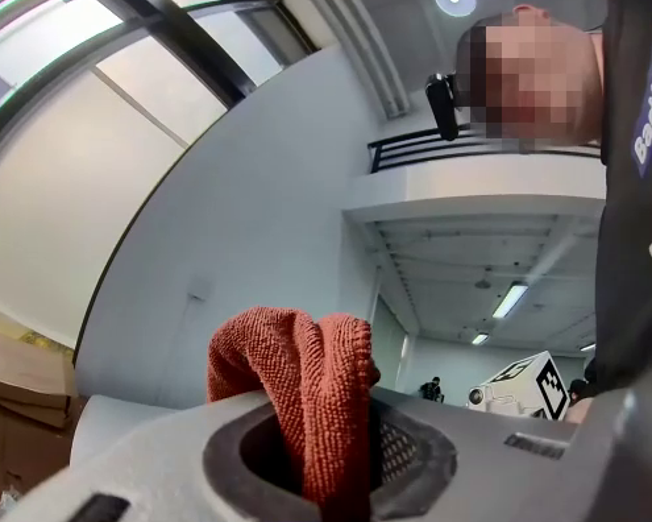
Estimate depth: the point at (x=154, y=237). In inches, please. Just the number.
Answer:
24.0
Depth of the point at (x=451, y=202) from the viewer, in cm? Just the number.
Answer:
128.9
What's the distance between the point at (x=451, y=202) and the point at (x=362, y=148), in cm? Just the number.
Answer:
132.3
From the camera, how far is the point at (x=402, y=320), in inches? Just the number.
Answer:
160.7
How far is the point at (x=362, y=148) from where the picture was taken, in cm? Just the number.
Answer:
216.8
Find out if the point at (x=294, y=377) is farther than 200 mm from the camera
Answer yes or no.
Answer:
no
